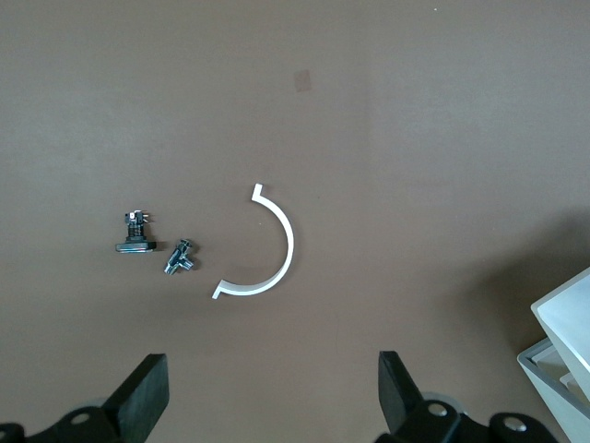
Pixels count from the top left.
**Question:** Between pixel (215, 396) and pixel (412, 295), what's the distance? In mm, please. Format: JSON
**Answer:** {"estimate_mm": 378}

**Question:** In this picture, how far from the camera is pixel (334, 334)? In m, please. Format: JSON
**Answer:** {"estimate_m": 0.594}

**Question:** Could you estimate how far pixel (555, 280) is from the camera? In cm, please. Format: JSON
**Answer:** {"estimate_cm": 57.1}

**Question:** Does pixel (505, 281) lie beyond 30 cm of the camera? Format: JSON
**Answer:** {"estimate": true}

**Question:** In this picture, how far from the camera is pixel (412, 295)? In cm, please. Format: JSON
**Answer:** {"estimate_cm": 58.1}

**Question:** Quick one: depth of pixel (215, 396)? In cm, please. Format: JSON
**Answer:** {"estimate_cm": 61.6}

